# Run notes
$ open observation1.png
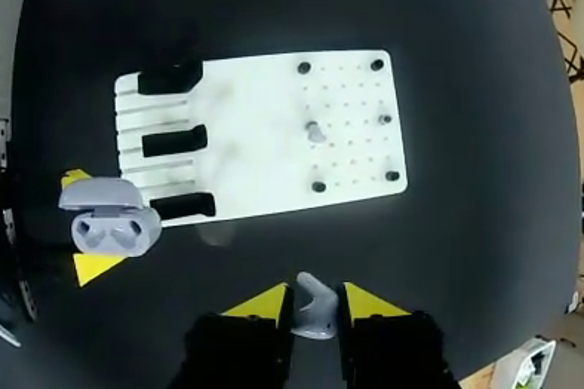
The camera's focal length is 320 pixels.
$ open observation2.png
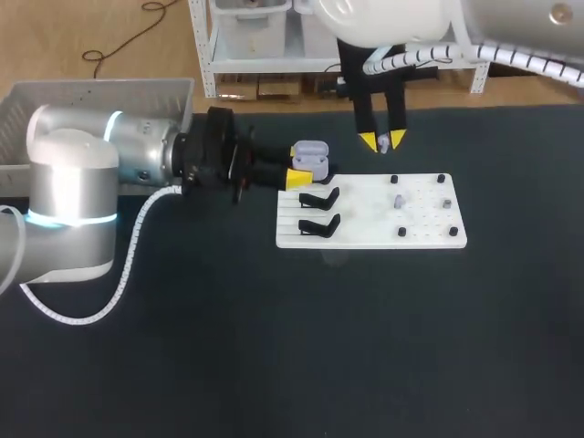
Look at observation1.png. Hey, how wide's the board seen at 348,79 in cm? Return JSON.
{"result_cm": 15.7}
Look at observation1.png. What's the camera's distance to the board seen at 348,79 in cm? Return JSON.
{"result_cm": 31.8}
